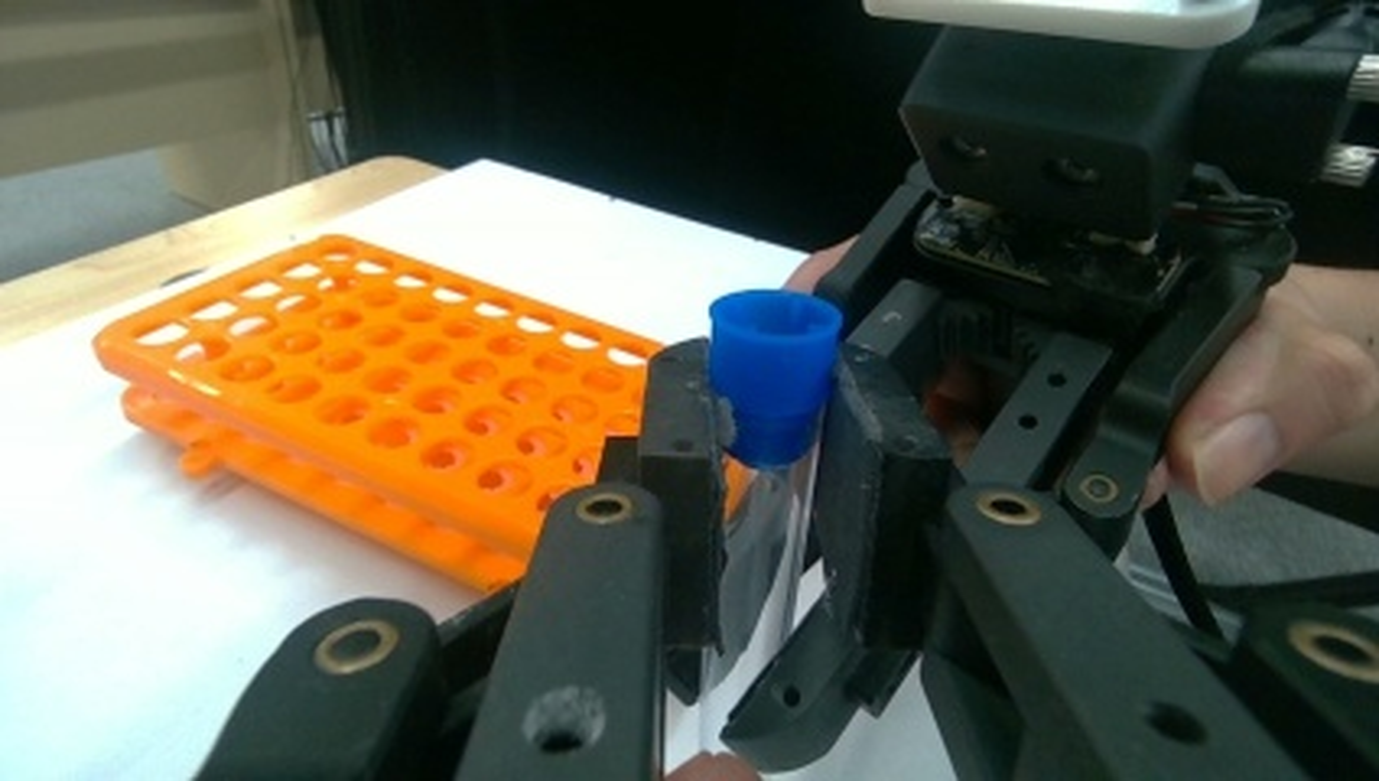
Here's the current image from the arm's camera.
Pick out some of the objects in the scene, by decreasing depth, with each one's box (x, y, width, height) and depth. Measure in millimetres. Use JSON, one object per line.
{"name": "orange test tube rack", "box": [94, 234, 566, 358], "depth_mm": 252}
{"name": "white paper sheet", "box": [0, 163, 946, 615], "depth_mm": 233}

